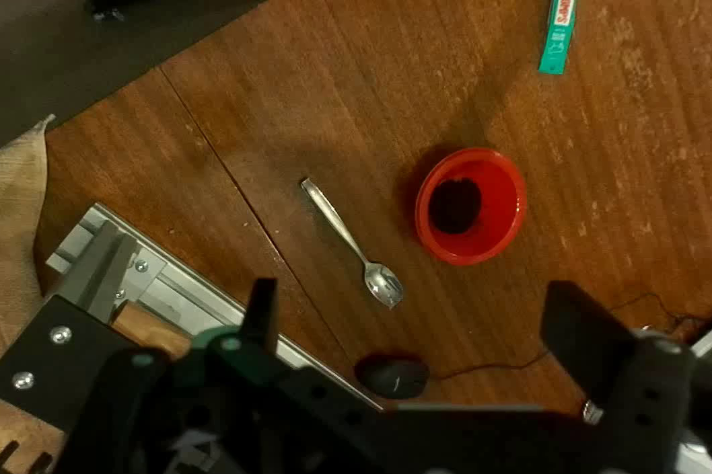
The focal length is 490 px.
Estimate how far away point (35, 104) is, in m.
1.193
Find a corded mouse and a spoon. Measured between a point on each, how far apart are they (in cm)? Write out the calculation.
Corded mouse: pixel (394, 375), depth ≈ 68.0 cm
Spoon: pixel (381, 281), depth ≈ 65.2 cm
Gap in the image plane ≈ 13.3 cm
Depth gap = 68.0 − 65.2 = 2.8 cm
Distance = √(gap in the image plane² + depth gap²) = √(13.3² + 2.8²) = 13.6 cm
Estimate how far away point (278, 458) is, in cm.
9.9
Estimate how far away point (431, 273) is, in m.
0.686
